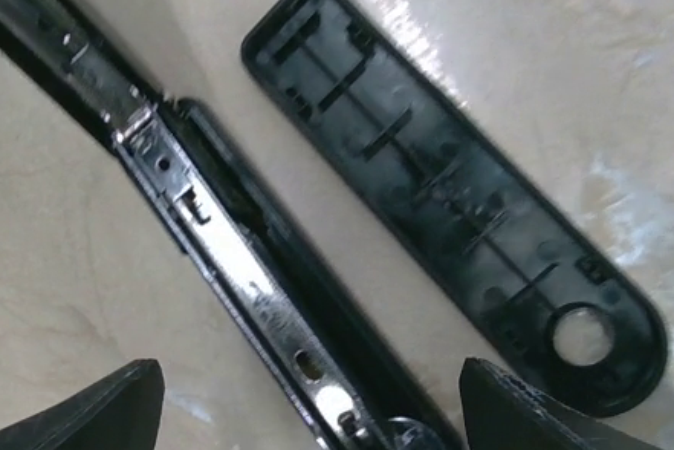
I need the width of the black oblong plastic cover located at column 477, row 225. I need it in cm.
3.9 cm
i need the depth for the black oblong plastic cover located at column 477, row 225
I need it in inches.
7.0 in
